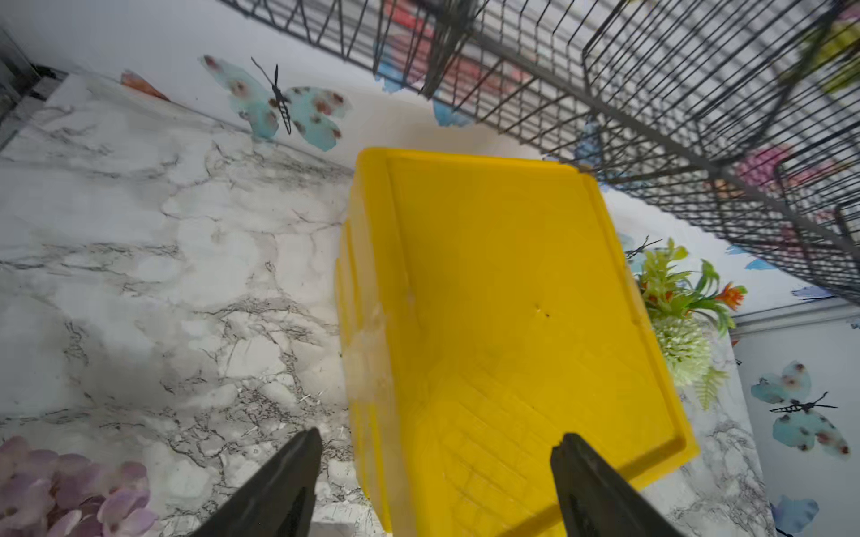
### Determine whether the drawer at x=503, y=302 is positioned to the right of the gripper in the frame.
yes

### How far forward of the tool tip is the drawer at x=503, y=302, along the tool axis? Give it in cm.
8.2 centimetres

